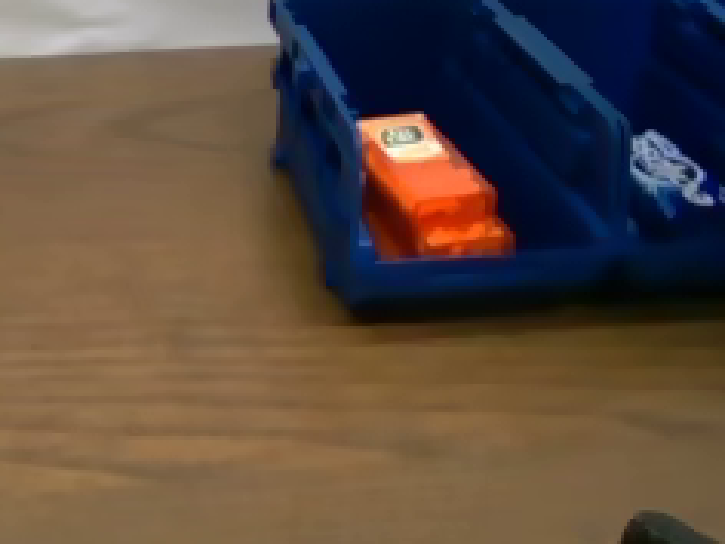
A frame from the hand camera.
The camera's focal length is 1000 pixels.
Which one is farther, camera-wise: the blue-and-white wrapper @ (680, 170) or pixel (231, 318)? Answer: The blue-and-white wrapper @ (680, 170).
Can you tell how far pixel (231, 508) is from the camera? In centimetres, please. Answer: Roughly 32.1 centimetres.
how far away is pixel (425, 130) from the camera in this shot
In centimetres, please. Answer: Roughly 44.0 centimetres.
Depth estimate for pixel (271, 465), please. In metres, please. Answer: Roughly 0.338 metres.
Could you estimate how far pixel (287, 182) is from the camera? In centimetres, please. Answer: Roughly 49.2 centimetres.
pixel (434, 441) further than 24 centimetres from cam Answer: Yes.
